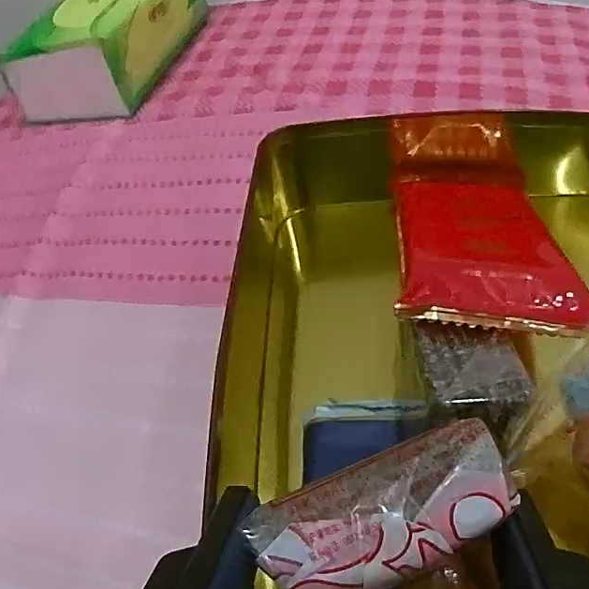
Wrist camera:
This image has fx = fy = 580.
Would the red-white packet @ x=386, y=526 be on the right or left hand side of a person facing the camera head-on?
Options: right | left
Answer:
left
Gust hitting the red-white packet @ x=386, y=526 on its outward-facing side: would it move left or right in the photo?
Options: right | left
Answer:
left
